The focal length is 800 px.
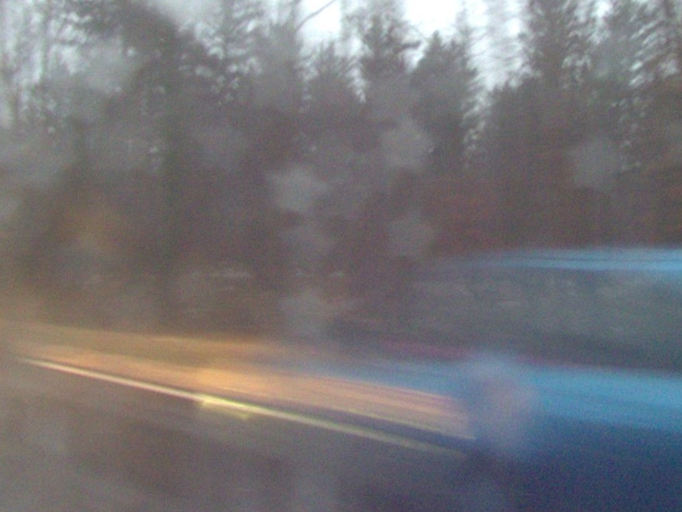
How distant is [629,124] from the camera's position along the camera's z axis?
14.2 meters

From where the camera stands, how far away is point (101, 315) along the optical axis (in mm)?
18951

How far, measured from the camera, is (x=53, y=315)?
19600 mm

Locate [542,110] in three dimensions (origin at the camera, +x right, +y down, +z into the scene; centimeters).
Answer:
(501, -351, 1950)

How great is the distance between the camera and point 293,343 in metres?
15.0

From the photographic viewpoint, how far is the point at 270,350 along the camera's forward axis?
624 inches

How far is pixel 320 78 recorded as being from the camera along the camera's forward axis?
1843 cm

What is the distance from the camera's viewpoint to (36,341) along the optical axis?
41.3ft

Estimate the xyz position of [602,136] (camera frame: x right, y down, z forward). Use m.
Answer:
(5.01, -2.23, 15.02)

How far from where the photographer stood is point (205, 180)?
2007cm

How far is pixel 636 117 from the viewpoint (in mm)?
13676

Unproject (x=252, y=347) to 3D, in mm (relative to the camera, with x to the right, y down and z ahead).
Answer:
(-1724, 1742, 15869)
